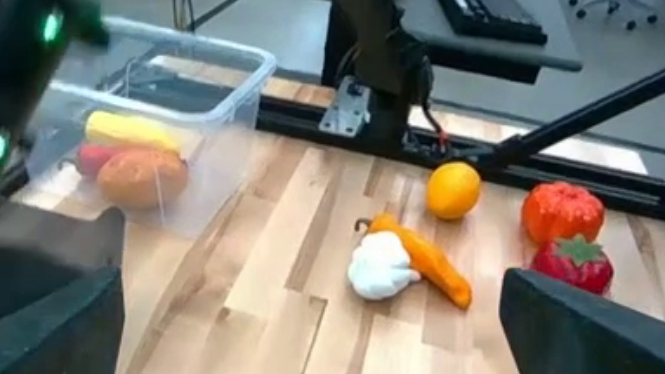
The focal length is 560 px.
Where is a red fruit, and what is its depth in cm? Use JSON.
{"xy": [570, 260], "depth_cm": 50.3}
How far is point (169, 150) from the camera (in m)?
0.51
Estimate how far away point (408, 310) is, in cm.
51.6
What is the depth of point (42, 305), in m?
0.09
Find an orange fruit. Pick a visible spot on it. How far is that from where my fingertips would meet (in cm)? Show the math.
Where the fingertips would meet: pixel (317, 291), depth ≈ 11.0 cm
Orange fruit: pixel (455, 180), depth ≈ 61.9 cm
Forward = object depth − fingertip depth = 61.9 − 11.0 = 50.9 cm
Right of the fingertips ≈ 19.9 cm
Down from the fingertips ≈ -3.4 cm
Total distance = √(forward² + right² + down²) = √(50.9² + 19.9² + (-3.4)²) = 54.8 cm
